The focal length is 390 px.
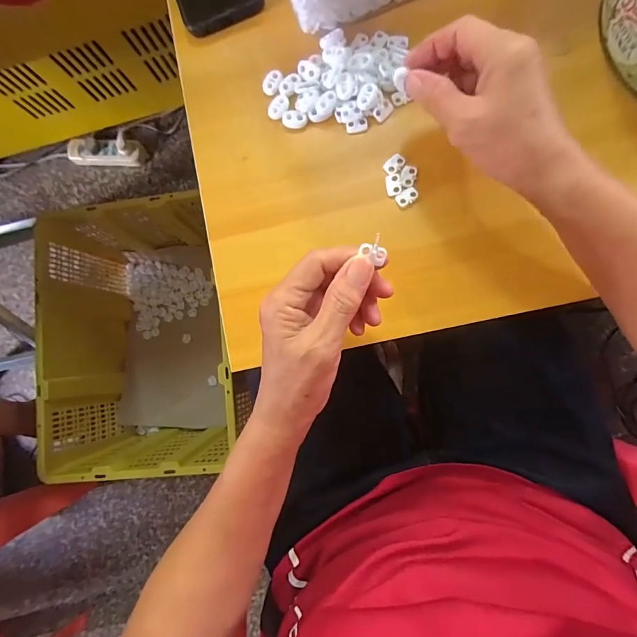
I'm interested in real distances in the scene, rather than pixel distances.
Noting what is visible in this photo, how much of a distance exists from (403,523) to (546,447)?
0.607ft

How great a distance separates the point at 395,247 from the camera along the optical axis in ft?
1.127

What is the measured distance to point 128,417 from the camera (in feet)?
2.782

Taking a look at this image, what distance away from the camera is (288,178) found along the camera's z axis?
360mm

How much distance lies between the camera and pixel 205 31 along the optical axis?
36.7cm

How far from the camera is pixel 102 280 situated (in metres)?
0.848

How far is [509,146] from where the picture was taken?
0.250 m

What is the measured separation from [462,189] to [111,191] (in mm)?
920

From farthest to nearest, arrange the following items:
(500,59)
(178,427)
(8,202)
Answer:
(8,202) > (178,427) > (500,59)

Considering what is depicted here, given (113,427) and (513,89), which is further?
(113,427)

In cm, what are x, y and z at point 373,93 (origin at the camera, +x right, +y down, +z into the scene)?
(4.7, -19.2, 33.2)

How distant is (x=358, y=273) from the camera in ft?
0.802

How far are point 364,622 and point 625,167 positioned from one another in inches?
15.93

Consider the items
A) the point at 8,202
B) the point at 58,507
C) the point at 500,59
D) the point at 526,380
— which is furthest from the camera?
the point at 8,202

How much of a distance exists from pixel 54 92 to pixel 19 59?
0.273 feet

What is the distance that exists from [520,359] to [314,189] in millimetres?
302

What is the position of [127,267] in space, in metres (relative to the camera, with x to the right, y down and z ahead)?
(-0.443, -0.119, 0.901)

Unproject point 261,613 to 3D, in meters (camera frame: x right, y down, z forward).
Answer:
(-0.059, 0.307, 0.405)

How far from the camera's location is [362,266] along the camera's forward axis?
9.64 inches

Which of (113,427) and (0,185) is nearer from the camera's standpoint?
(113,427)

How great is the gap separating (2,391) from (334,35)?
3.448 ft

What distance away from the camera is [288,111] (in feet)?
1.149

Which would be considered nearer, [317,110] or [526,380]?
[317,110]
